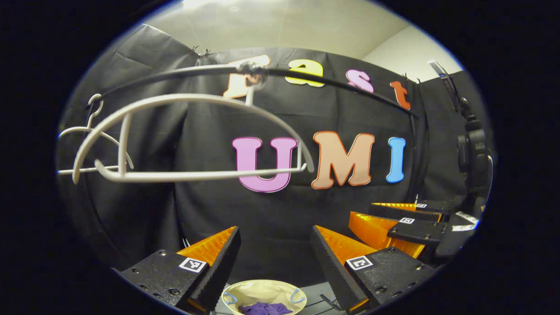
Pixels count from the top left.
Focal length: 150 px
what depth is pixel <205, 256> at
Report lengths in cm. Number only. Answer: 7.0
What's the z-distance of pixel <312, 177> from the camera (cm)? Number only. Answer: 66.4
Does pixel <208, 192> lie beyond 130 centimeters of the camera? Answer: no
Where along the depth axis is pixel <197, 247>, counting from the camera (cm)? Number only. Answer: 8.0
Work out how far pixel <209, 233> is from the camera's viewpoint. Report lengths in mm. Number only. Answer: 630
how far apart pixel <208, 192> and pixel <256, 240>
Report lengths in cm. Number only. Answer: 38.1
